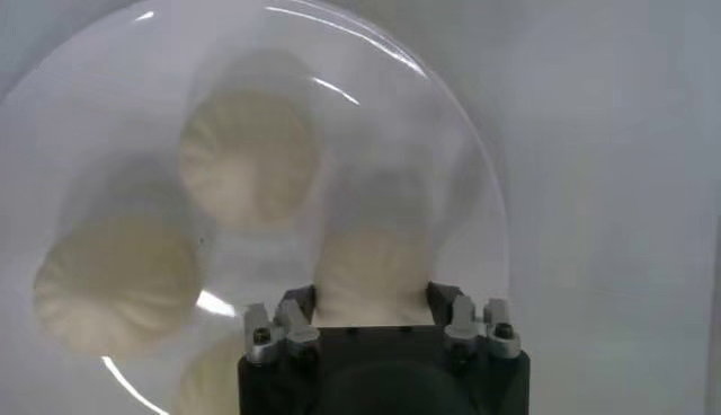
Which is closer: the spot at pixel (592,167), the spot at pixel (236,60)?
the spot at pixel (236,60)
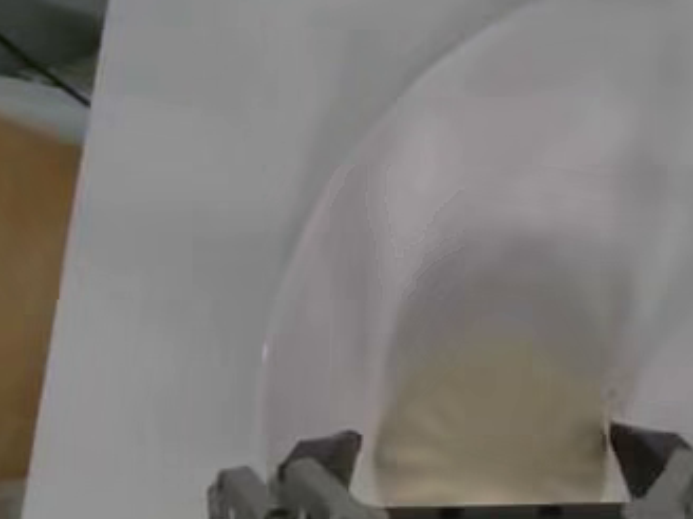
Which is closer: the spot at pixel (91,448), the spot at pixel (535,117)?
the spot at pixel (535,117)
